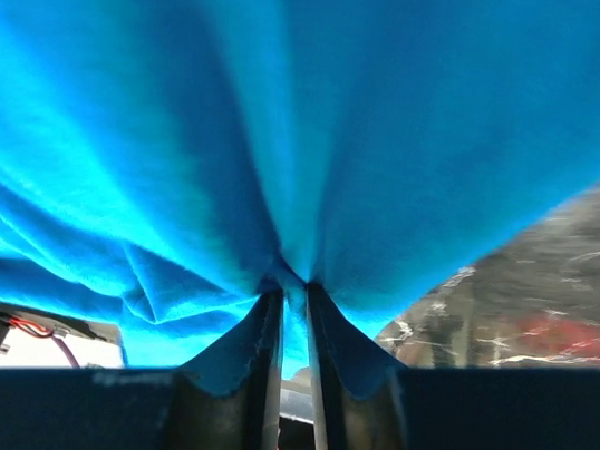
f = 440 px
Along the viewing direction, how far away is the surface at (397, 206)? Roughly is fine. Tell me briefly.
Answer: About 0.10 m from the camera.
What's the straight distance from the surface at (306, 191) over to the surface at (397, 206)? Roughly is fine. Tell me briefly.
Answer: Around 0.02 m, point to point.
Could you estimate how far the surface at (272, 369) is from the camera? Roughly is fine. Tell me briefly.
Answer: Roughly 0.09 m.
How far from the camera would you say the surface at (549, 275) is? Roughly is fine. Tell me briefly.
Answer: Roughly 0.10 m.
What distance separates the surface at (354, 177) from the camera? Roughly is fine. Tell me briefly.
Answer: Roughly 0.09 m.
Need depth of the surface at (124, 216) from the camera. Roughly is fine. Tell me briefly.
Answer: Around 0.12 m.
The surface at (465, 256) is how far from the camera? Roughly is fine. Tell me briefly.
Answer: Roughly 0.11 m from the viewpoint.
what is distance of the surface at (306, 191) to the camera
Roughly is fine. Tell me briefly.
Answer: 0.10 m.
